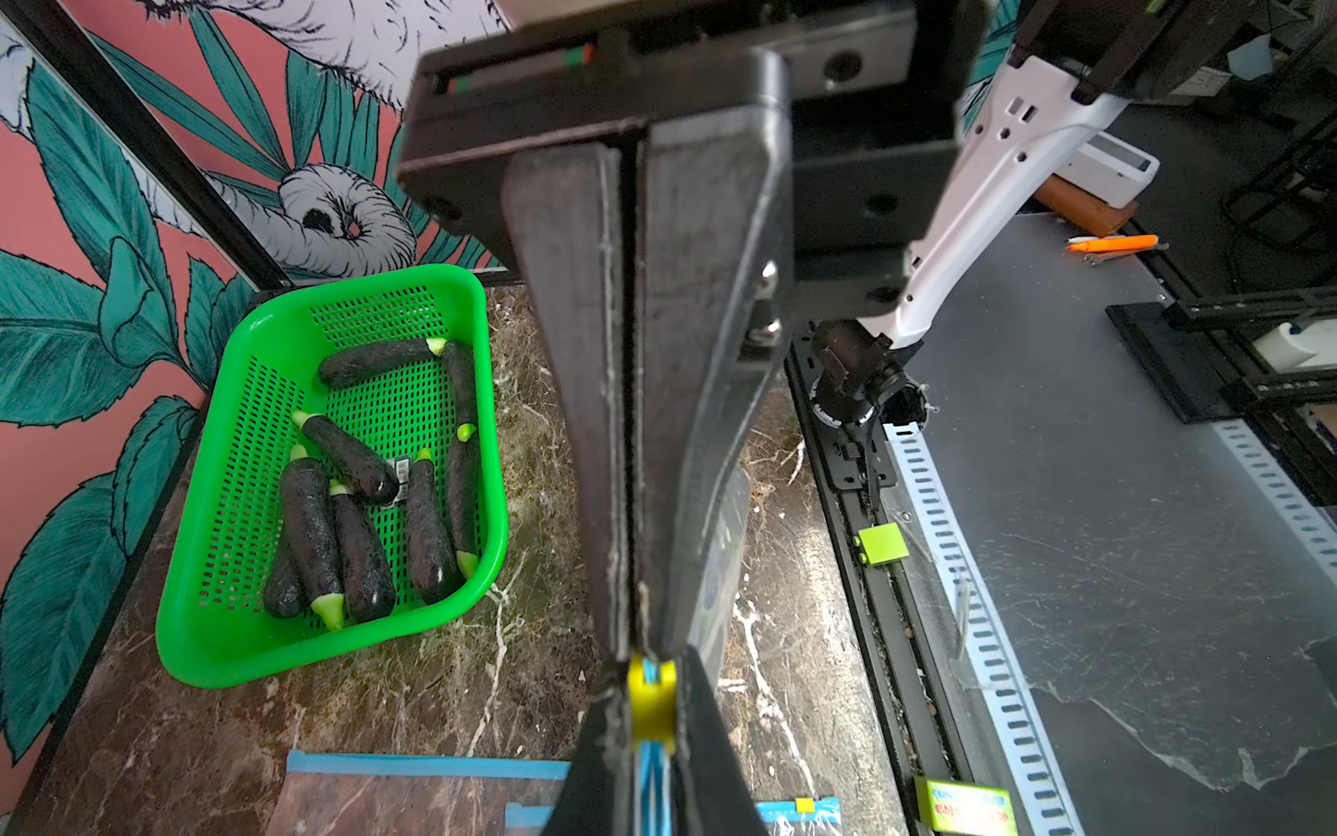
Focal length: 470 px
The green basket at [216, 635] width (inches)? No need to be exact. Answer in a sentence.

The green basket at [216, 635] measures 11 inches across.

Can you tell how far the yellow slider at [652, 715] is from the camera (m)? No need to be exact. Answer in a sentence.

Looking through the camera, the yellow slider at [652, 715] is about 0.08 meters away.

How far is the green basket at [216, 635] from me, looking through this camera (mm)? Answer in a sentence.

The distance between the lens and the green basket at [216, 635] is 376 millimeters.

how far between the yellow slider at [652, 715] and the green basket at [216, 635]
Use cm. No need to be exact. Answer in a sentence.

A string stretched from the yellow slider at [652, 715] to the green basket at [216, 635] would measure 48 centimeters.

